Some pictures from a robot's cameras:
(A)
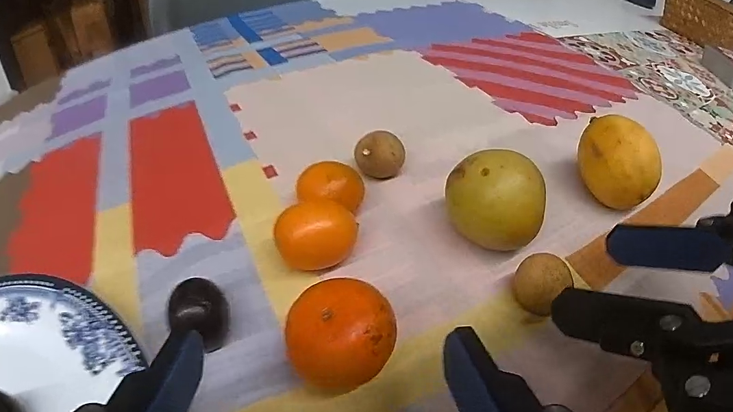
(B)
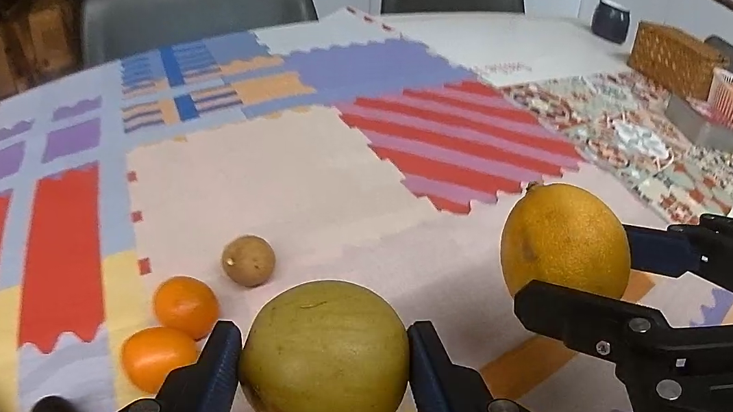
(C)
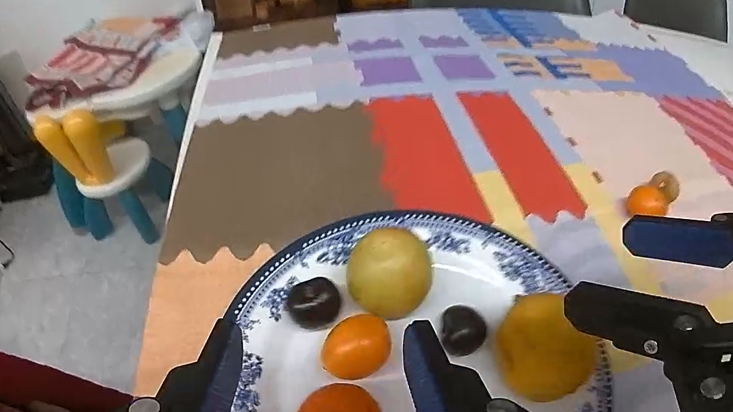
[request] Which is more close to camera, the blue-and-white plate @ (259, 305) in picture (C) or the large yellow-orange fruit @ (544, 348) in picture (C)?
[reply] The large yellow-orange fruit
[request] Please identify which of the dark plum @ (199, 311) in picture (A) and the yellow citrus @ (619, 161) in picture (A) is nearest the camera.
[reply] The dark plum
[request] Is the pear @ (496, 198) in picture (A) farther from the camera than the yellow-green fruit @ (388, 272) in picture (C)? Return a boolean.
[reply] False
